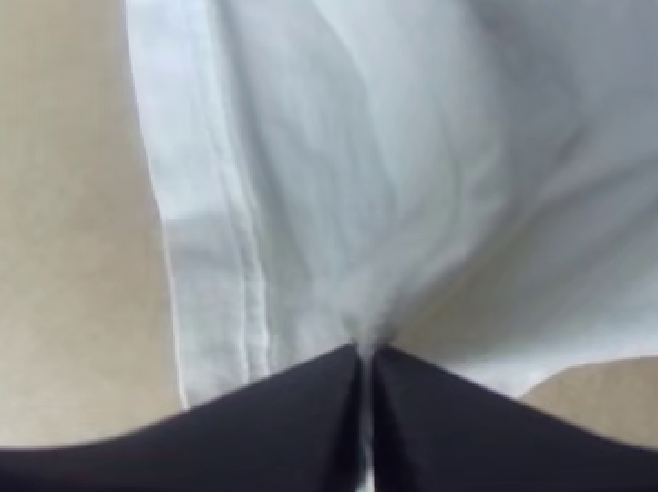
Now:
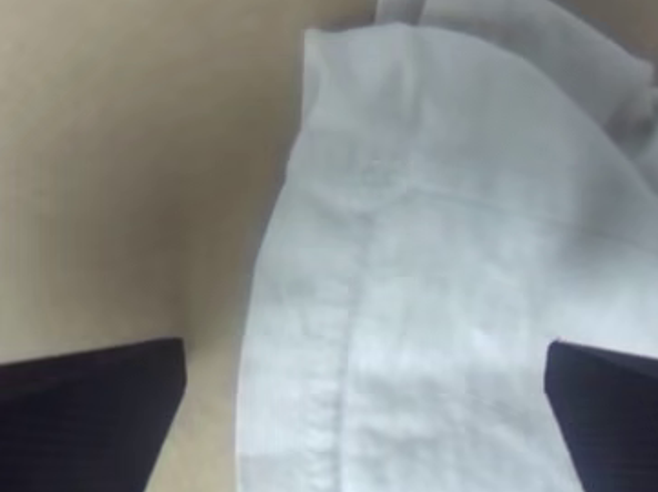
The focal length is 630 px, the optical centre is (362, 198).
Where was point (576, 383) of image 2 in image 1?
on the gripper
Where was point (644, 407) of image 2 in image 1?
on the gripper
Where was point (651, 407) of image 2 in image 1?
on the gripper
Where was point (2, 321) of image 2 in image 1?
out of view
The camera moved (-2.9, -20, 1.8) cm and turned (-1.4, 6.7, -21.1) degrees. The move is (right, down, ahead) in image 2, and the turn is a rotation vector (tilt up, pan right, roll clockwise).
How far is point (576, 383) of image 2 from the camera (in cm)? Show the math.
Match in image 1: it moves with the camera, so can't triangulate
Depth ~ 9.7 cm
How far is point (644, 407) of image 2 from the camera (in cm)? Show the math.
Match in image 1: it moves with the camera, so can't triangulate
Depth ~ 7.6 cm
